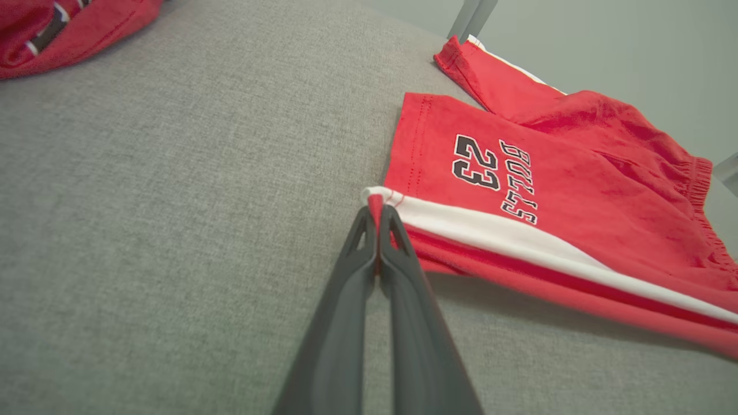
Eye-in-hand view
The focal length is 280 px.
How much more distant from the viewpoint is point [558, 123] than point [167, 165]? 12.3 cm
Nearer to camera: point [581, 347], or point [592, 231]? point [581, 347]
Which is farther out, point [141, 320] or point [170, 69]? point [170, 69]
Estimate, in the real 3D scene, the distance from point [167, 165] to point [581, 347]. 22.1 cm
